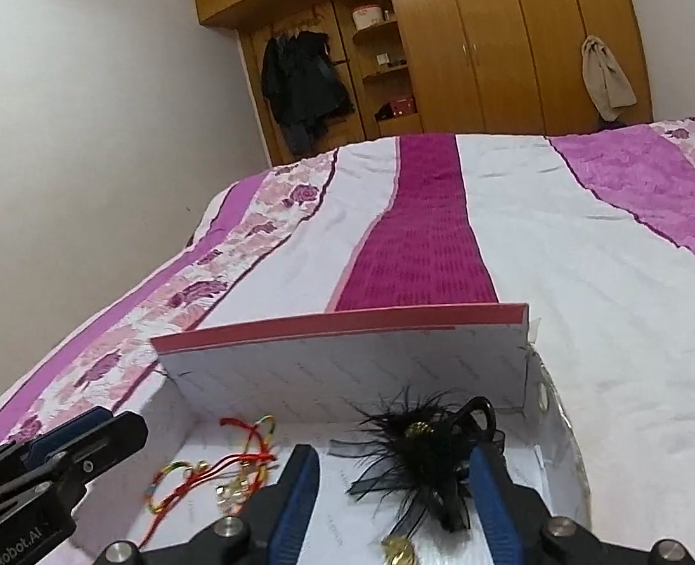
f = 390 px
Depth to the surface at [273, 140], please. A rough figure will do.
126 in

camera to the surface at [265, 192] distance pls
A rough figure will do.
47 in

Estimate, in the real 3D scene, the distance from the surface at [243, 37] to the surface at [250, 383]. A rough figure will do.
140 in

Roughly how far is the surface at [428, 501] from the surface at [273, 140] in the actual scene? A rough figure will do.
134 in

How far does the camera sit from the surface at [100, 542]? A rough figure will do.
7 in

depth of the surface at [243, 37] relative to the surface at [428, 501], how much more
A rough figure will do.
106 in

